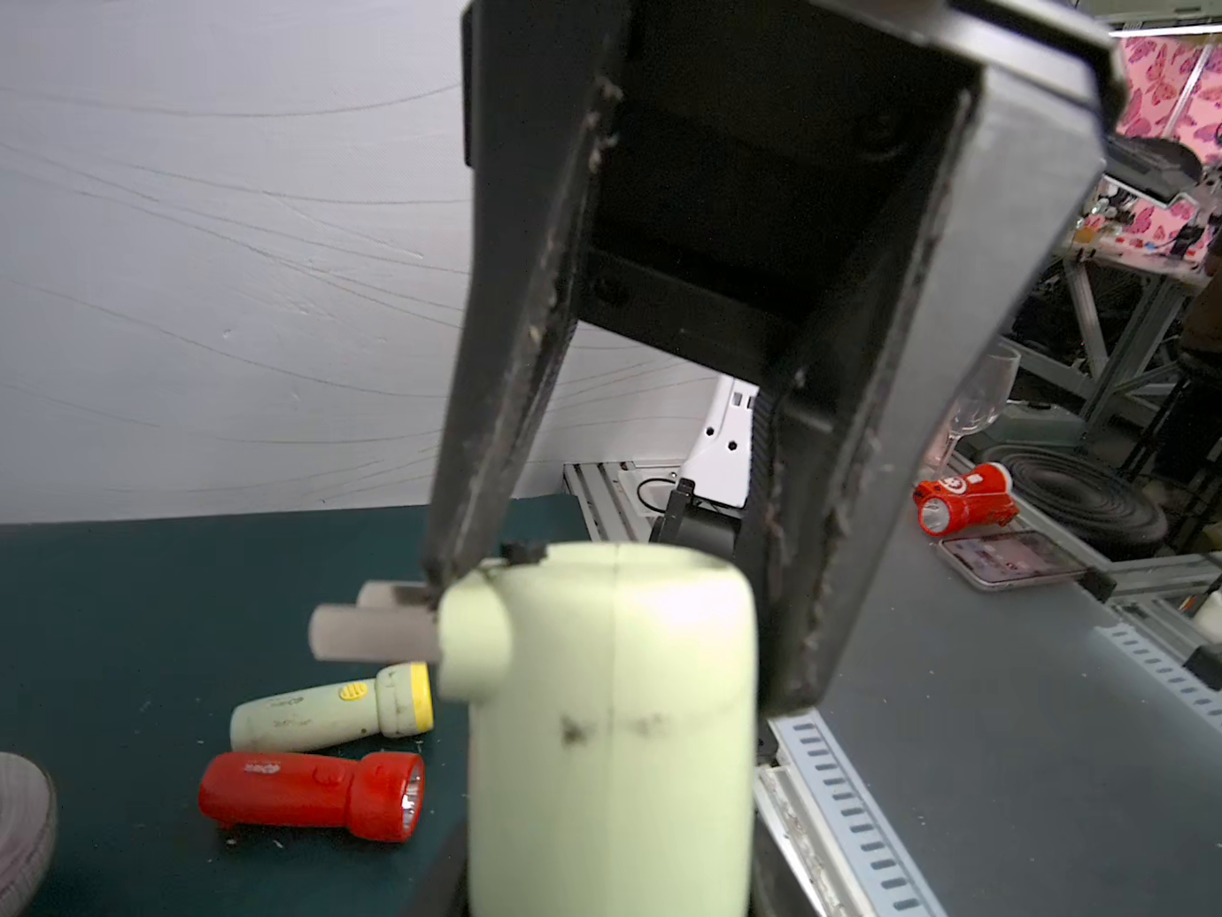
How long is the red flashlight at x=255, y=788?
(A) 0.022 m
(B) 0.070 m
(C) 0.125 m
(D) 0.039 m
C

